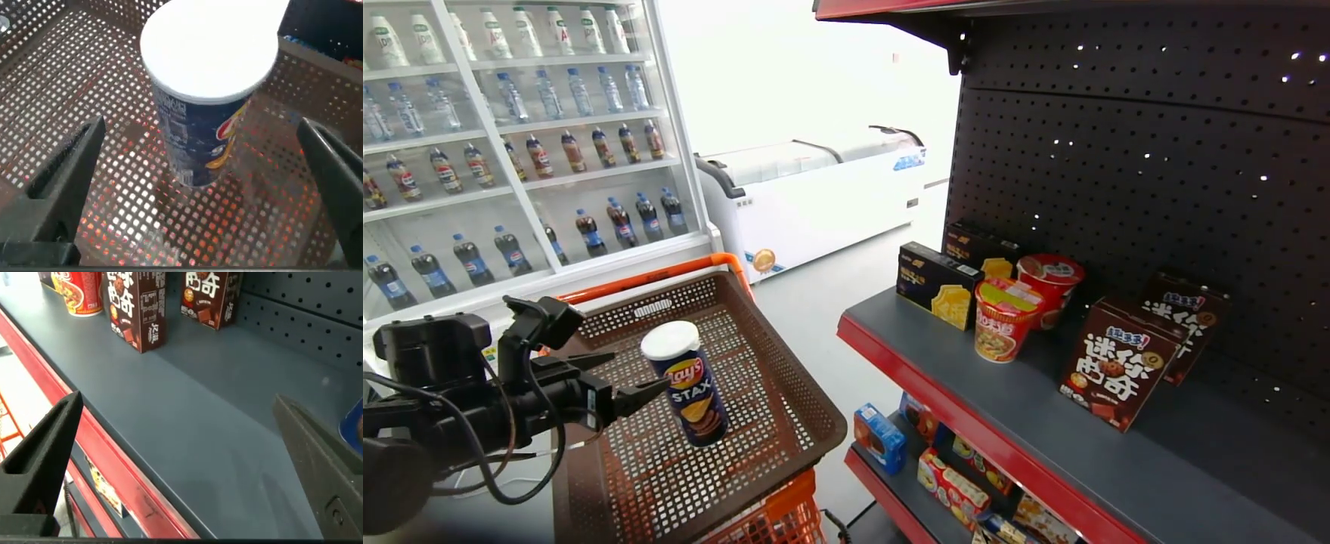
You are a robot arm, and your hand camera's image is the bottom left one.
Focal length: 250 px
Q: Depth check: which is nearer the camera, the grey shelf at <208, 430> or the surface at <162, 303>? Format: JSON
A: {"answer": "grey shelf at <208, 430>"}
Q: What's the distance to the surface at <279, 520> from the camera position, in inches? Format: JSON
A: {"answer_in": 7.8}
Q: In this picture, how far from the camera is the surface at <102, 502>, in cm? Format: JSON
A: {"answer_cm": 61.7}
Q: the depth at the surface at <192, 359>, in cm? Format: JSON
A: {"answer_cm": 35.1}
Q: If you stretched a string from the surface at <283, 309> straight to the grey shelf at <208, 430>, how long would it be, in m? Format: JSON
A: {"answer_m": 0.235}
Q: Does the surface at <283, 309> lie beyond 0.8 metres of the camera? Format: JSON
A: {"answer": false}
